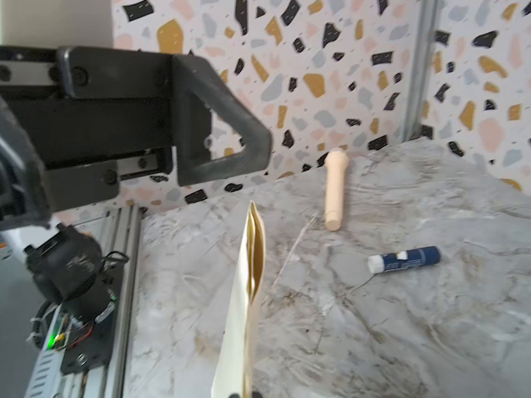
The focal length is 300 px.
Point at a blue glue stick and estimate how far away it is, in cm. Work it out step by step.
Pixel: (420, 256)
Endpoints: (367, 265), (440, 254)
Size in the image = sqrt((440 - 367)^2 + (265 - 254)^2) = 74 px
True size: about 10.4 cm
Depth = focal length * true size / size in the image = 300 * 10.4 / 74 = 42.2 cm
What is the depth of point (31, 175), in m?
0.07
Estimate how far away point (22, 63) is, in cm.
12.9
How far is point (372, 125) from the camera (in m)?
0.78
